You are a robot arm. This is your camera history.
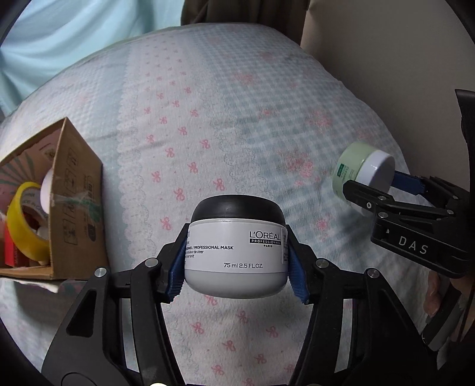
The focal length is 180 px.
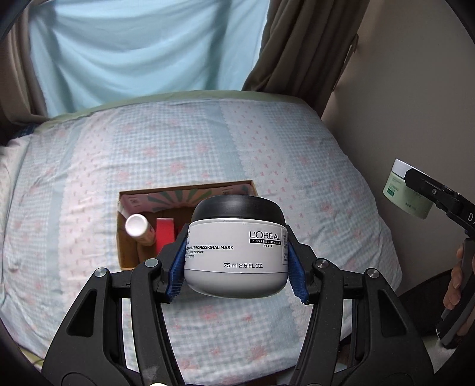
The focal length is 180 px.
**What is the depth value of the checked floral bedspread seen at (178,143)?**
The checked floral bedspread seen at (178,143) appears at a camera distance of 57.0 centimetres.

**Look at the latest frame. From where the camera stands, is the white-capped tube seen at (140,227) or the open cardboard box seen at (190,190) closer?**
The nearer to the camera, of the white-capped tube seen at (140,227) and the open cardboard box seen at (190,190), is the white-capped tube.

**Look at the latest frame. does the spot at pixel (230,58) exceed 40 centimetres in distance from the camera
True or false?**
true

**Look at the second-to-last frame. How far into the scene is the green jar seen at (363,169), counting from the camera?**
The green jar seen at (363,169) is at a depth of 13.4 centimetres.

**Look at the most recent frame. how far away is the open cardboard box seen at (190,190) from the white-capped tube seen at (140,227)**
The 3D distance between the white-capped tube seen at (140,227) and the open cardboard box seen at (190,190) comes to 14.1 centimetres.

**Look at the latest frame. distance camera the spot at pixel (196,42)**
Along the camera's viewing axis, the spot at pixel (196,42) is 70.9 centimetres out.

